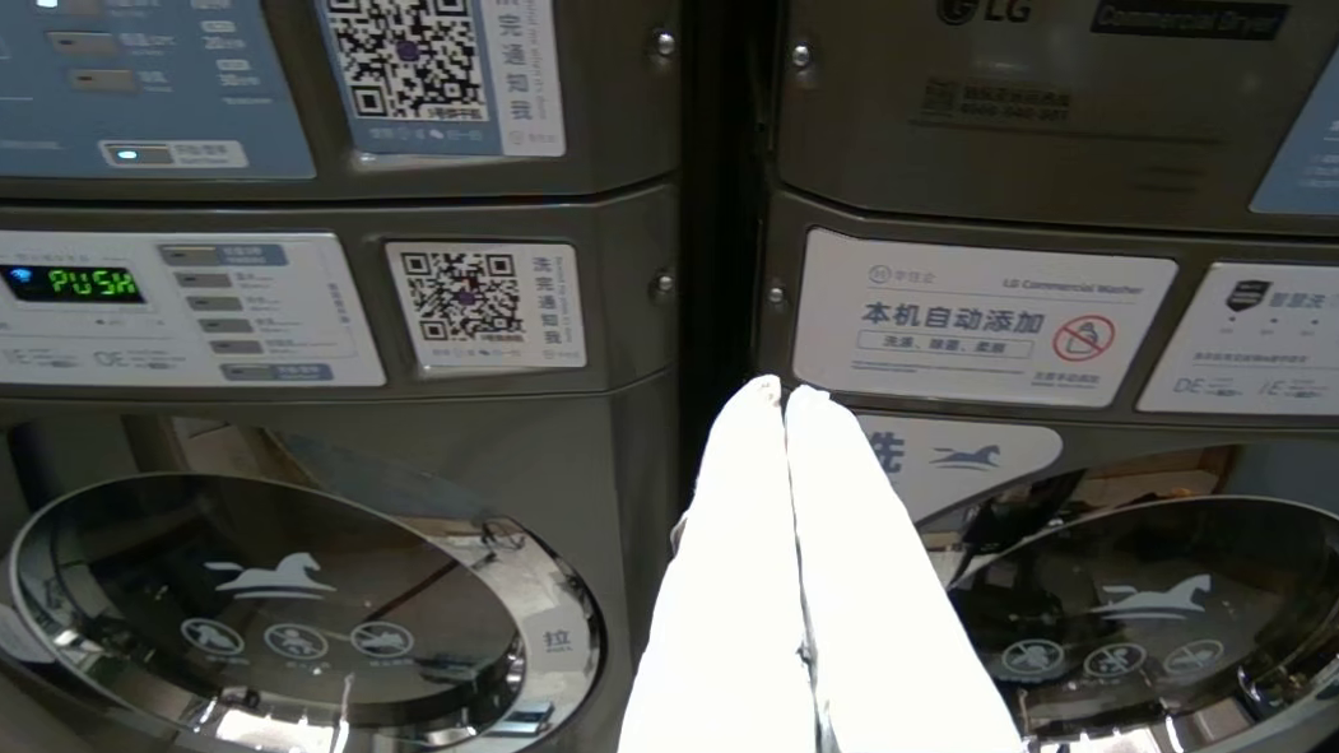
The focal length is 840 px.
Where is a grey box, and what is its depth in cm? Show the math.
Location: (74, 42)
Opposite edges: (50, 43), (117, 43)
Size in the image = 117 - 50 = 67 px
Physical size ~ 2.8 cm
Depth = focal length * physical size / size in the image = 840 * 2.8 / 67 = 35.1 cm
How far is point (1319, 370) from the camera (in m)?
0.474
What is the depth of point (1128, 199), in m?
0.399
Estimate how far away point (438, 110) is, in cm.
37.7
